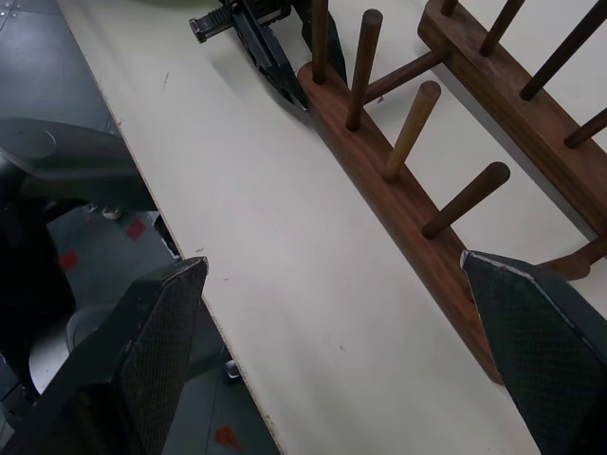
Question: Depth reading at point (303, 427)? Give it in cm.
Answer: 19.3

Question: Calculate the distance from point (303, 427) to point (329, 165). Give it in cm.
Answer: 15.3

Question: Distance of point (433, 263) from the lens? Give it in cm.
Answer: 19.9

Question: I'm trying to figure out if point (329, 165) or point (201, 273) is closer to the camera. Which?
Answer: point (201, 273)

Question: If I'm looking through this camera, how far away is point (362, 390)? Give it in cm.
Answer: 19.7

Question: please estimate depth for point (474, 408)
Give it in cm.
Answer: 19.1

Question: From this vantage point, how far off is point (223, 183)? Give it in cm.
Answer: 24.1

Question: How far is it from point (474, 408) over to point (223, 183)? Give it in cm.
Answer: 19.1

